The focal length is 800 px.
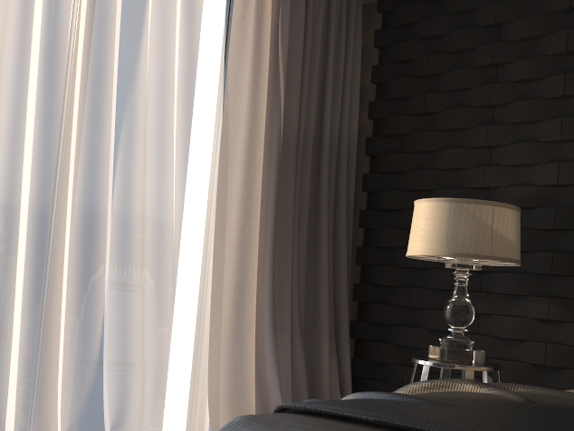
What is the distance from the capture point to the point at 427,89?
4.10 metres

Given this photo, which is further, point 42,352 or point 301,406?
point 42,352

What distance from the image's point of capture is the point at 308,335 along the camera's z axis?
4.08 m

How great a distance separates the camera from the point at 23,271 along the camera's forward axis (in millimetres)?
3016

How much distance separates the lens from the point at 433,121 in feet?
13.3

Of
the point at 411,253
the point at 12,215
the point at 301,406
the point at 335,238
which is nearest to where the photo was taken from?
the point at 301,406

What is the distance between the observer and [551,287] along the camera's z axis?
3.41 meters

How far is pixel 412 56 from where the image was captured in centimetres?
418

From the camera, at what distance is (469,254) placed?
2.95 m

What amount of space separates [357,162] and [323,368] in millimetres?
1208

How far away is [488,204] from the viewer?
2982 mm

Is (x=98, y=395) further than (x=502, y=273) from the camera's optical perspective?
No

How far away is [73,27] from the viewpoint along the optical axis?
306cm

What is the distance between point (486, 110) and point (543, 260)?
0.82m

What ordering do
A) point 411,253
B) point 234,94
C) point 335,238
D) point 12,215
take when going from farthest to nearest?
point 335,238, point 234,94, point 411,253, point 12,215

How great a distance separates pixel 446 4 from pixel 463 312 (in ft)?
5.78

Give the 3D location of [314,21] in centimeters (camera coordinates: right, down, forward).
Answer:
(15, -101, 421)

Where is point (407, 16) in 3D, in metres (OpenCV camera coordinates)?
(0.64, -1.05, 4.22)

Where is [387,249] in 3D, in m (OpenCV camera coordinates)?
(0.53, 0.18, 4.17)

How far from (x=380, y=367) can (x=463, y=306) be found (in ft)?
3.62

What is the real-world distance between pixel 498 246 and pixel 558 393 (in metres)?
1.17

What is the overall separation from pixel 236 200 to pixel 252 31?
32.1 inches

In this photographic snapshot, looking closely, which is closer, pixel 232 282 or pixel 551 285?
pixel 551 285
